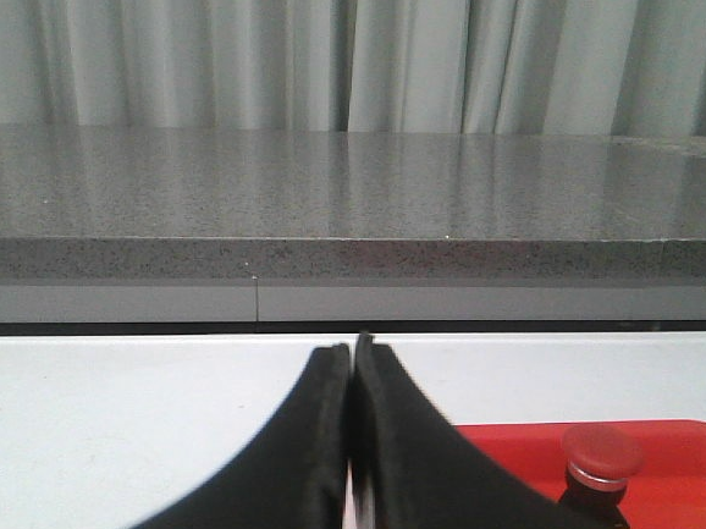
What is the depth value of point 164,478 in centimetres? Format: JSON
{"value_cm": 39.6}
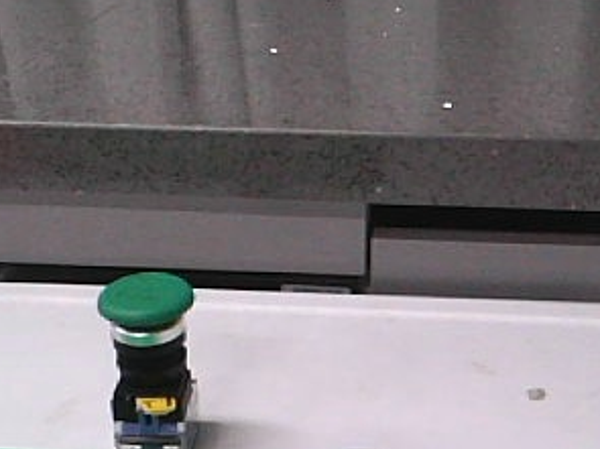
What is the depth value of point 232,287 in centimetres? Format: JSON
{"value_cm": 57.6}
